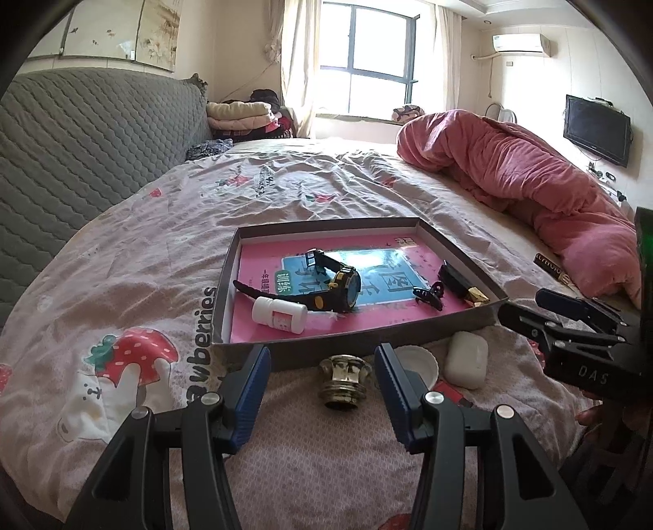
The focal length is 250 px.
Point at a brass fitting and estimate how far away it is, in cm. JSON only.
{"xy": [344, 381], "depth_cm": 17.1}
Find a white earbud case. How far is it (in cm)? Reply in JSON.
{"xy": [466, 359], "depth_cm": 20.0}
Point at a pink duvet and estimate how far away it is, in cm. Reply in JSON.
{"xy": [518, 179], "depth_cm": 46.0}
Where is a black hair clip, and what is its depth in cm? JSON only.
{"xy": [429, 296], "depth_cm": 26.0}
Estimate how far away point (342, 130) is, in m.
2.542
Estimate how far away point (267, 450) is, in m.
0.145
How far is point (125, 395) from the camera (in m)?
0.152
